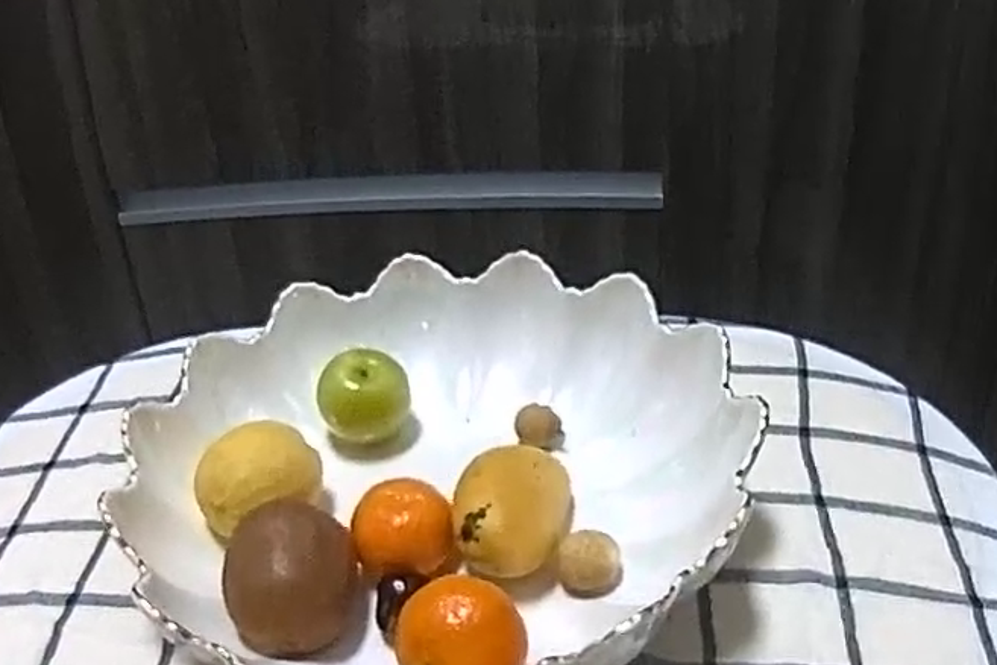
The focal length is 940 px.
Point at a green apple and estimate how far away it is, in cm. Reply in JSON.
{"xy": [363, 395], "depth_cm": 45.0}
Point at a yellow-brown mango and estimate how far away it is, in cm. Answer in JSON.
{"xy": [515, 509], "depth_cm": 38.1}
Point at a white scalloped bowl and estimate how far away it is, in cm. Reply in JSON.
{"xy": [656, 380], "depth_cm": 45.9}
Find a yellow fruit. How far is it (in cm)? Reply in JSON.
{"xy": [257, 474], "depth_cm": 38.7}
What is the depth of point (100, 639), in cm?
38.0
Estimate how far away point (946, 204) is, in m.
0.884
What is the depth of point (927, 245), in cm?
91.5
